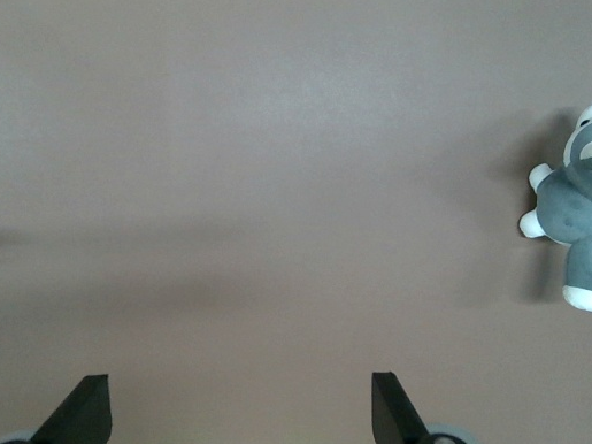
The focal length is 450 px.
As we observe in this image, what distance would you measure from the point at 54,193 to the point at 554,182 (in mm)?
711

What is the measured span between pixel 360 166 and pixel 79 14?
44.8cm

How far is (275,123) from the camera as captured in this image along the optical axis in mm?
641

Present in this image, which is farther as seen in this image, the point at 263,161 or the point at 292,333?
the point at 292,333

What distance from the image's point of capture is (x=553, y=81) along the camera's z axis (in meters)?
0.670

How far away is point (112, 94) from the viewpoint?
612mm

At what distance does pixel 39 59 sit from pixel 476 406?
0.853 m

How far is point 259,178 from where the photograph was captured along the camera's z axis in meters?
0.651

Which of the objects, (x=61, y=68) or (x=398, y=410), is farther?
(x=61, y=68)

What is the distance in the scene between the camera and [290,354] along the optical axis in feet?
2.294

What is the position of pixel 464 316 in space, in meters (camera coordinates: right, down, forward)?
(0.266, 0.149, 0.716)

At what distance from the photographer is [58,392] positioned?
672 mm

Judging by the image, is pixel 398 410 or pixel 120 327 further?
pixel 120 327

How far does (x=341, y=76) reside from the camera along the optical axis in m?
0.639

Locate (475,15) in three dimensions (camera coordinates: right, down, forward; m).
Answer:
(0.256, -0.295, 0.643)

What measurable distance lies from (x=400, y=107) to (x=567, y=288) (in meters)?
0.339

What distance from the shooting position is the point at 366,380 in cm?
71.8
